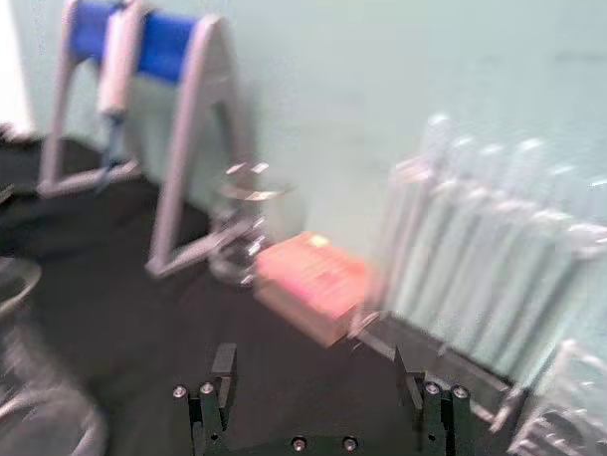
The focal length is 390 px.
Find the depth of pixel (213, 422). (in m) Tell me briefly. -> Measured from the camera, pixel (213, 422) is 0.125m away.
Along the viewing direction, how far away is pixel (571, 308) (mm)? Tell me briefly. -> The camera is separated from pixel (571, 308) by 326mm.
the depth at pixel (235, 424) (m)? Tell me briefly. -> From the lens, pixel (235, 424) is about 0.302m away.
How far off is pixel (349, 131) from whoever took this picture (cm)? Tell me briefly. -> Pixel (349, 131) appears at a camera distance of 42.1cm.
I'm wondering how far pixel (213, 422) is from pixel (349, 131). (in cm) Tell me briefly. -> The direct distance between pixel (349, 131) and pixel (213, 422) works out to 34.8cm.
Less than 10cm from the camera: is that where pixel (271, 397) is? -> No
